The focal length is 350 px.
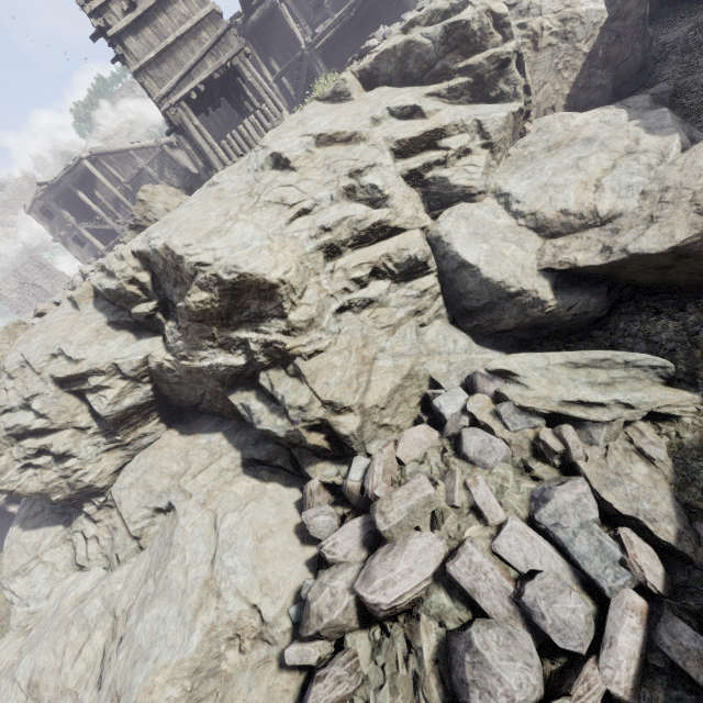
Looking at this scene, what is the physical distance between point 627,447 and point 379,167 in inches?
264

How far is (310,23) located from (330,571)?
24.1 m

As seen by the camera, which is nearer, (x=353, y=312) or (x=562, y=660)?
(x=562, y=660)

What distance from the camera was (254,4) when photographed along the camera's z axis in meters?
16.9

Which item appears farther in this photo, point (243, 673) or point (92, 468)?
point (92, 468)

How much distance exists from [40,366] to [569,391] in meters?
11.1

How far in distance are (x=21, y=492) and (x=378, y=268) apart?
10.4m

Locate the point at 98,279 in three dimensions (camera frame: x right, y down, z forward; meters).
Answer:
(-5.90, -1.68, 8.19)

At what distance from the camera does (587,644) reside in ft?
12.2

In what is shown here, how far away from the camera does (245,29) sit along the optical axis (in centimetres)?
1684

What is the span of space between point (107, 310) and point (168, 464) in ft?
13.4

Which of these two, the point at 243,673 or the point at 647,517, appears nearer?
the point at 647,517

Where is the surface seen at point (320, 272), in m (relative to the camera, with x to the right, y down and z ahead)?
(-0.64, -1.61, 7.21)

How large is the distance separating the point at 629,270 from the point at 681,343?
4.64 ft

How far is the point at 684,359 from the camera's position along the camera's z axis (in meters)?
5.52

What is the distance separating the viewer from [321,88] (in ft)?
41.2

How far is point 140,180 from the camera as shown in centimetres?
2980

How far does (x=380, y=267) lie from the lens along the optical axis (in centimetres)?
743

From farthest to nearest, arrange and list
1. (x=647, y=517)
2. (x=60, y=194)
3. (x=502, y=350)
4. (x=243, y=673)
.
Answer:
(x=60, y=194) → (x=502, y=350) → (x=243, y=673) → (x=647, y=517)

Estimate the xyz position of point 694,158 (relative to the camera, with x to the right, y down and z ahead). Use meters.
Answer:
(5.65, -3.17, 5.79)

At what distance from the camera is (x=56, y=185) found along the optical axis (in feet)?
92.5

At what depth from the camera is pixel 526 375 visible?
5.97 metres

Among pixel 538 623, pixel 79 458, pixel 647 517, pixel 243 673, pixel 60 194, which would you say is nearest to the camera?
pixel 538 623
